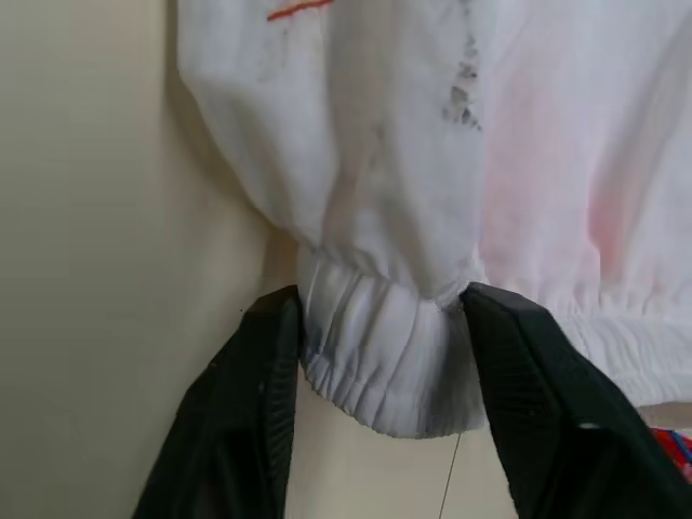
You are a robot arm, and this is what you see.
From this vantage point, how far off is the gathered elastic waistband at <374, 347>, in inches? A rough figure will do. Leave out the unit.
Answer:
3
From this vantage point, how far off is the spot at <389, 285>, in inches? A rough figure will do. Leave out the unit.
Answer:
3
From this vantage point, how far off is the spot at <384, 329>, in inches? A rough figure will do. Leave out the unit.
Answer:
3
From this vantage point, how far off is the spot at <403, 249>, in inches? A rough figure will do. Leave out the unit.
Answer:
3
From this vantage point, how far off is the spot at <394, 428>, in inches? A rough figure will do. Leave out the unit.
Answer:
3
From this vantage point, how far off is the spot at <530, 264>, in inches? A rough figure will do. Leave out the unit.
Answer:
5
